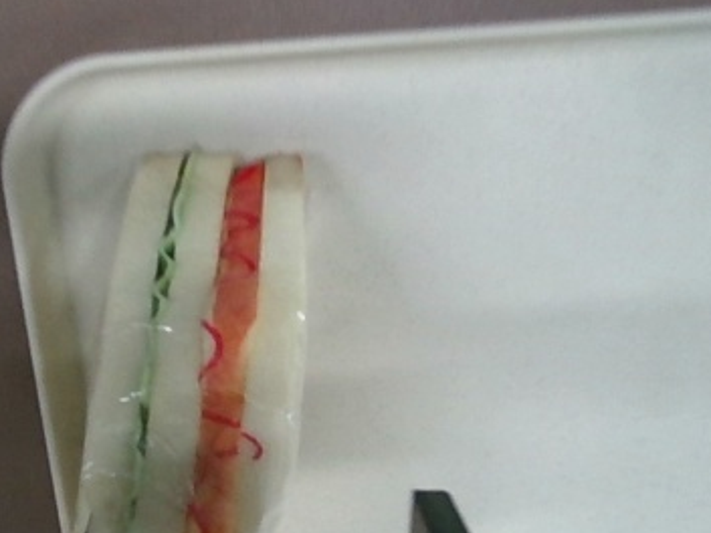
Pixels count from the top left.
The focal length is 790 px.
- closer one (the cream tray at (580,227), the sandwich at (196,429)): The sandwich
